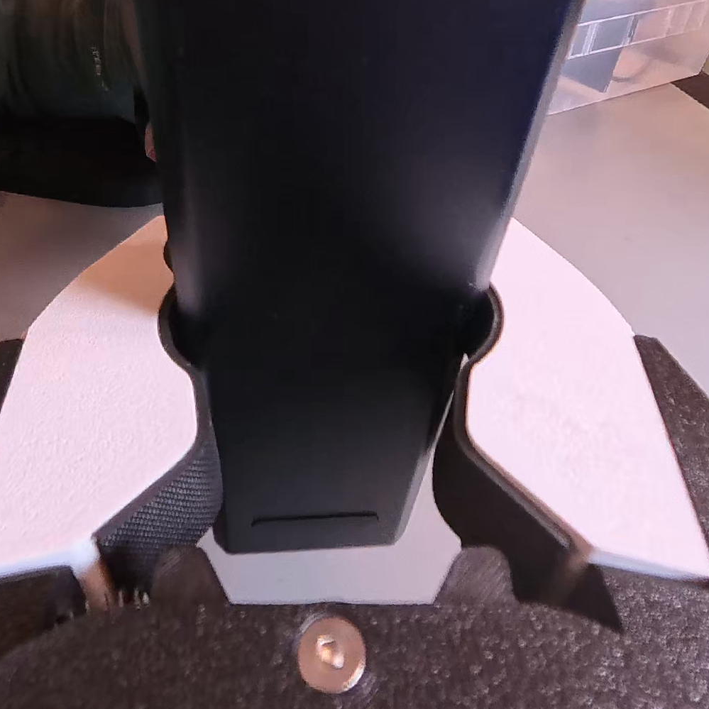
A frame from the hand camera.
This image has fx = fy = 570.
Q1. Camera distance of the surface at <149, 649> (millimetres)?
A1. That's 55 millimetres.

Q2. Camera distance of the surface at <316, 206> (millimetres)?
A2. That's 74 millimetres.

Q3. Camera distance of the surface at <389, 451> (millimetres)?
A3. That's 117 millimetres.

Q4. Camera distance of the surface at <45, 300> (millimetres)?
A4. That's 296 millimetres.

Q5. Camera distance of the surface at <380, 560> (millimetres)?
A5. That's 216 millimetres.

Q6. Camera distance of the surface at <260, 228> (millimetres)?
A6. That's 75 millimetres.

